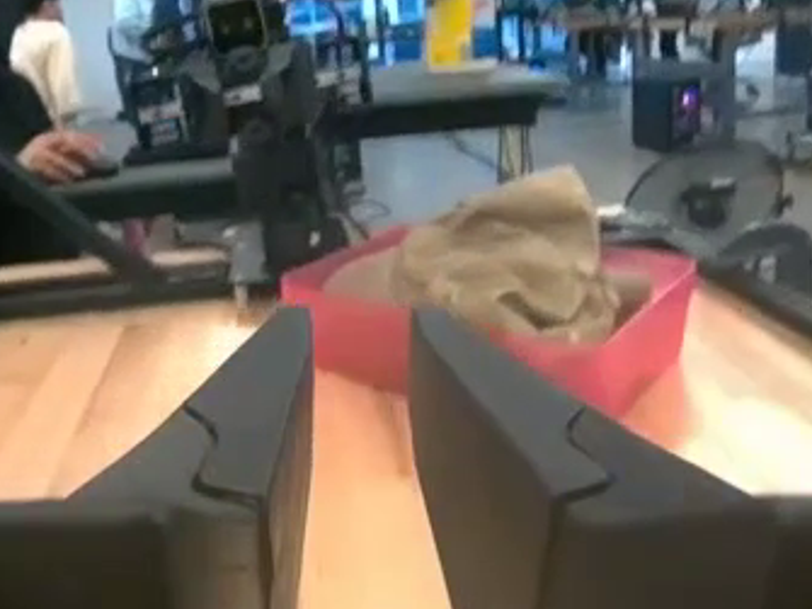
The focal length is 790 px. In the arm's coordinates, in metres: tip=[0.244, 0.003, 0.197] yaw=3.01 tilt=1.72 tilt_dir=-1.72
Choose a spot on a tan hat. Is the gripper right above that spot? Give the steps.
Tan hat: pixel (515, 260)
Spot straight below the gripper: below the image
Offset right in the image ≈ 0.128 m
Offset up in the image ≈ 0.410 m
Image right, in the arm's axes = (cos(yaw), sin(yaw)) = (cos(3.01), sin(3.01)) = (-0.991, 0.131)
Image up, in the arm's axes = (-sin(yaw), cos(yaw)) = (-0.131, -0.991)
Move = offset right * image right + offset up * image up = 0.128 * (-0.991, 0.131) + 0.410 * (-0.131, -0.991) = (-0.181, -0.390) m
Target = tip + move = (0.244, 0.003) + (-0.181, -0.390) = (0.063, -0.387) m
Distance to move = sqrt((-0.181)^2 + (-0.390)^2) = 0.430 m
Lined up (within 0.02 m)? 0.430 >= 0.02, so no
